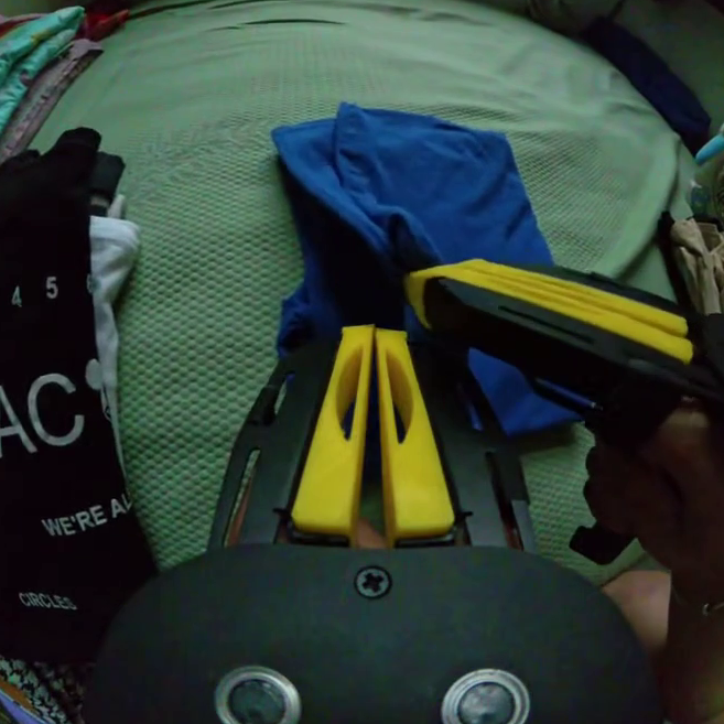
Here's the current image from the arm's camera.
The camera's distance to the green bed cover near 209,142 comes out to twenty-four centimetres.
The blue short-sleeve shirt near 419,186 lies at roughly twenty-four centimetres from the camera.
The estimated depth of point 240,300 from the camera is twenty-one centimetres.
